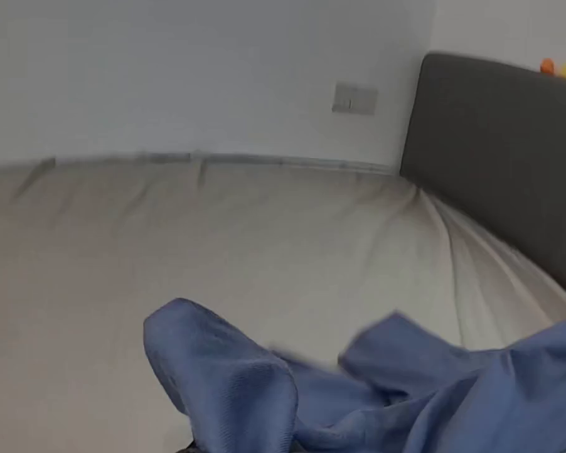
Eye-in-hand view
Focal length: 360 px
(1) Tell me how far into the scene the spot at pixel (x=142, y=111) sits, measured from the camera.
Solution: About 104.7 cm
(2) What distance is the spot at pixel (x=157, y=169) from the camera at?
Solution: About 100.8 cm
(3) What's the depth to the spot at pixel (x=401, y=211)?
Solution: About 98.2 cm
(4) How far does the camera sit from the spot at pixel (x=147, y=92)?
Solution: About 102.5 cm
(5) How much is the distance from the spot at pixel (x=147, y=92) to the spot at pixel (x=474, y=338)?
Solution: About 107.8 cm
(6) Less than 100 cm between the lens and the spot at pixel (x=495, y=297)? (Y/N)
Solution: Y
